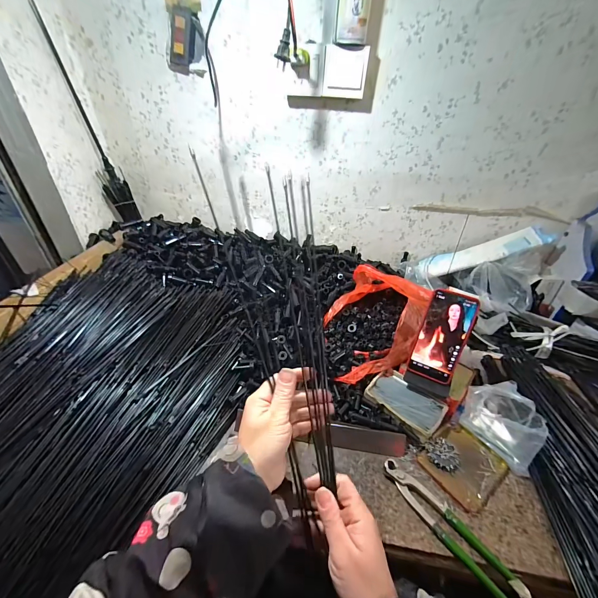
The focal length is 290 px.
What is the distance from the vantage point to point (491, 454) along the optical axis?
1.641 ft

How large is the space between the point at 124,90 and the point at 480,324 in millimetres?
1045

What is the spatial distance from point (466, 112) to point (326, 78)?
32.4 centimetres

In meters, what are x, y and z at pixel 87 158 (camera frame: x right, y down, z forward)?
(-0.556, -0.370, 0.765)

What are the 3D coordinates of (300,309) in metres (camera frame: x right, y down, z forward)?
(0.003, 0.024, 0.682)

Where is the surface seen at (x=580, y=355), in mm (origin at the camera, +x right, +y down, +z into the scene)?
(594, 119, 614)

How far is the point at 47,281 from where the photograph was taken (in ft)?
2.049

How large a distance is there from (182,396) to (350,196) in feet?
2.086

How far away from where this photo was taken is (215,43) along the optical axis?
0.645 m

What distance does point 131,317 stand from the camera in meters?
0.597

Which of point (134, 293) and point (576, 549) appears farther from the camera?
point (134, 293)

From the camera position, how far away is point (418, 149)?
27.71 inches

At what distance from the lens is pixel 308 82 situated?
627mm

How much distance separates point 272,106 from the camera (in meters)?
0.696

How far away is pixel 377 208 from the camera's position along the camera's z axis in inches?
31.43

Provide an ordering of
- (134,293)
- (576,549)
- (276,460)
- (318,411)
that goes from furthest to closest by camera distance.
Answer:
1. (134,293)
2. (576,549)
3. (318,411)
4. (276,460)

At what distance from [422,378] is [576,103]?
676mm

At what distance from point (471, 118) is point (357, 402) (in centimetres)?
67.4

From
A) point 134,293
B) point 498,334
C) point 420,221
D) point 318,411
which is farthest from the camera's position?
point 420,221

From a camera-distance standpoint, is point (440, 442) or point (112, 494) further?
point (440, 442)

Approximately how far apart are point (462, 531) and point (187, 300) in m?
0.645

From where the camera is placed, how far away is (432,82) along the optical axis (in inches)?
24.82

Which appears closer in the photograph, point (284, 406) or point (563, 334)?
point (284, 406)
